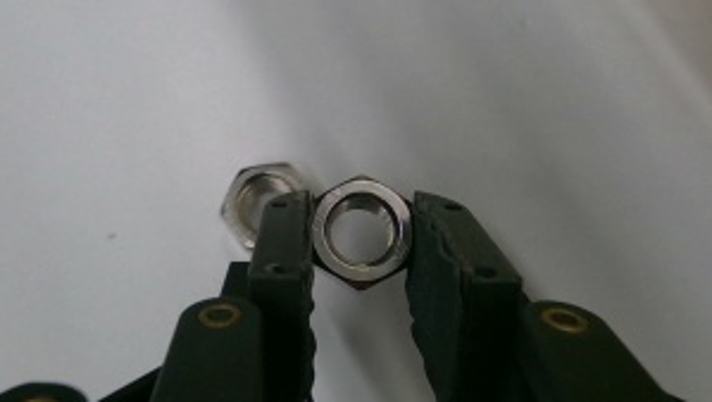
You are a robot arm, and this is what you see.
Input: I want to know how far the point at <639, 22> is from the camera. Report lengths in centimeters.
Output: 15.0
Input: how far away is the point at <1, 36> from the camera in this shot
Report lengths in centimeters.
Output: 14.6
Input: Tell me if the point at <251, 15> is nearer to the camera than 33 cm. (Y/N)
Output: Y.
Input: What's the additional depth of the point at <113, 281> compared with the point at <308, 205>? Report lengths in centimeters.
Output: 3.2
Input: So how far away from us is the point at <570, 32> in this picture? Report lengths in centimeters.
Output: 14.9
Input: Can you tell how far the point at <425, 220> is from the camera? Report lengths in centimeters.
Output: 9.2
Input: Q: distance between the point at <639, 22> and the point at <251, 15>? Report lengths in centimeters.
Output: 10.9
